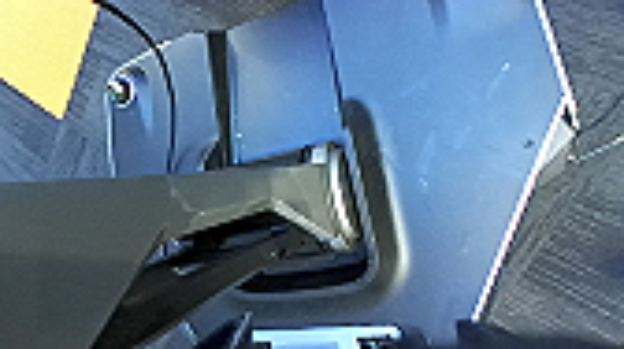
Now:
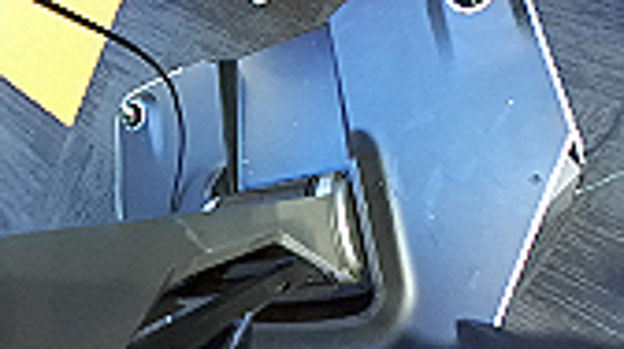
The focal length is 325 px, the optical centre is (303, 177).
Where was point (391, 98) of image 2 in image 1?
[385, 66]
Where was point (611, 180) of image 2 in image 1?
[604, 150]
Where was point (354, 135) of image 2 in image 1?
[347, 105]
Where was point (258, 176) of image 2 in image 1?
[251, 149]
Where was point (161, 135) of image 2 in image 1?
[151, 111]
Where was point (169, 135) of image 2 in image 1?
[159, 110]
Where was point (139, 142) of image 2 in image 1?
[129, 120]
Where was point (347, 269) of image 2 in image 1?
[342, 237]
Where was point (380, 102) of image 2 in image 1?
[373, 70]
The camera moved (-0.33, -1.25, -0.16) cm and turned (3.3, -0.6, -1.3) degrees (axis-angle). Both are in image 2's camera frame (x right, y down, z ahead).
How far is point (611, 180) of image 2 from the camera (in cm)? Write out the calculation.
Match in image 1: (604, 150)
Lens distortion: small
Without the rotation = (604, 150) rotated by (-3.3, 0.6, 1.3) degrees = (610, 176)
Shift in y = 176 - 180 = -4 px, too small to triangulate
Estimated depth ~ 50.5 cm
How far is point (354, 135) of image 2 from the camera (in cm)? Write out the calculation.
Match in image 1: (347, 105)
Lens distortion: small
Without the rotation = (347, 105) rotated by (-3.3, 0.6, 1.3) degrees = (351, 125)
Shift in y = 125 - 135 = -10 px
Pixels from centre = 125 - 177 = -52 px
Depth = (focal length * move down - pixels from centre * move ahead) / shift = (325 * (-1.25) - (-52) * (-0.16)) / (-10) = (-406.25 - 8.32) / (-10) = -414.57 / (-10) = 41.5 cm
